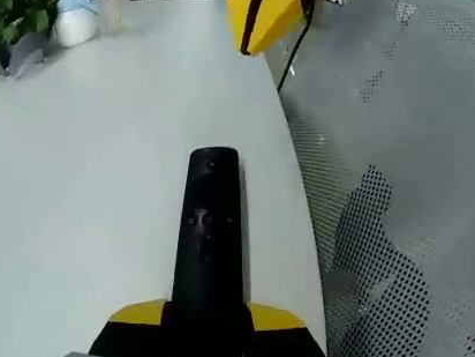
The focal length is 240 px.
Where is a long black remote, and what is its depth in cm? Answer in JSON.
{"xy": [208, 311], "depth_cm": 10.8}
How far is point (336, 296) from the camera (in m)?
0.139
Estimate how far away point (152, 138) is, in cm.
22.0
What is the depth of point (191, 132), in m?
0.226
